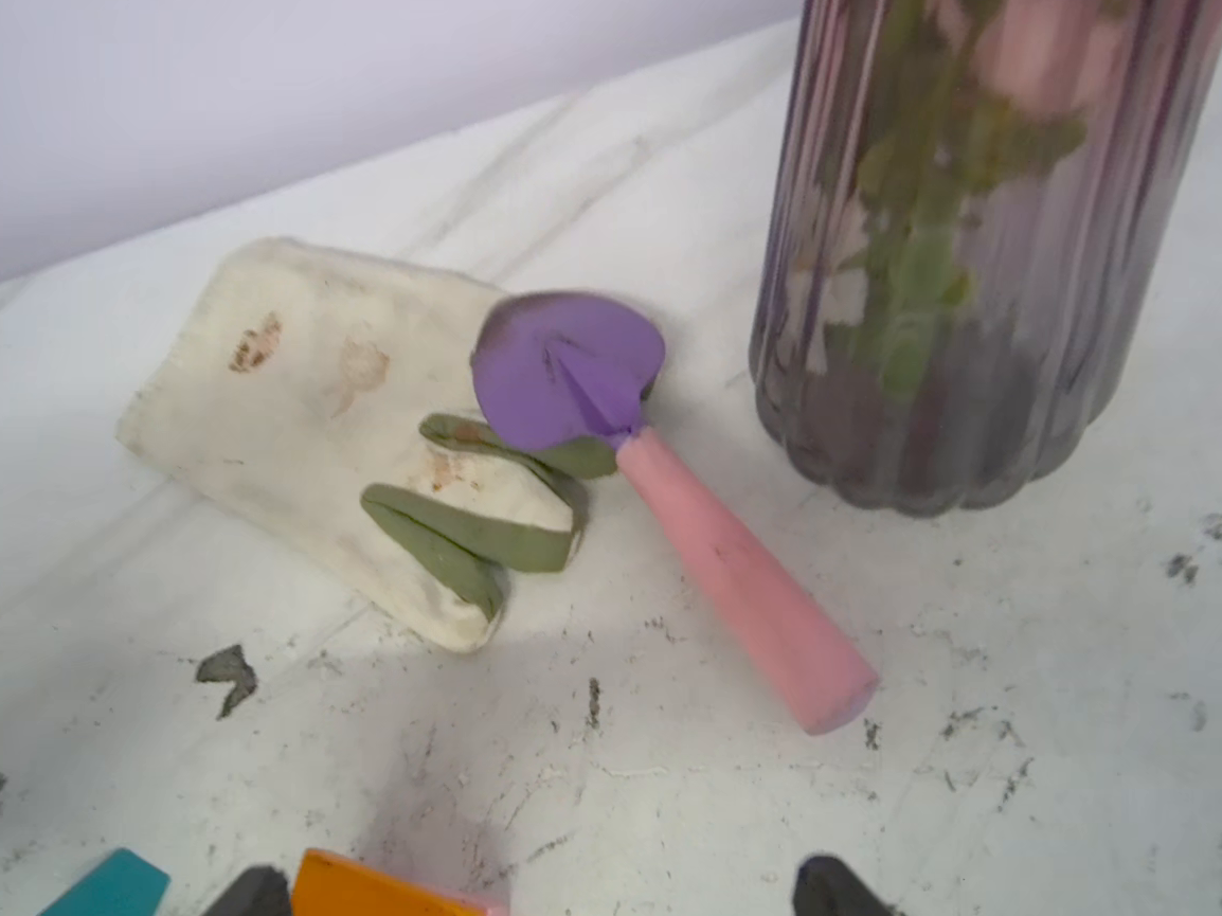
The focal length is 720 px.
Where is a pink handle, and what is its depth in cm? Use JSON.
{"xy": [810, 661], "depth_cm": 19.9}
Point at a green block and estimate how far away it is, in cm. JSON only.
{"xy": [118, 895], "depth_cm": 25.6}
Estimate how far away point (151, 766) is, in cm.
28.6
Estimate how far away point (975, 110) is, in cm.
12.6
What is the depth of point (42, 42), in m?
0.374
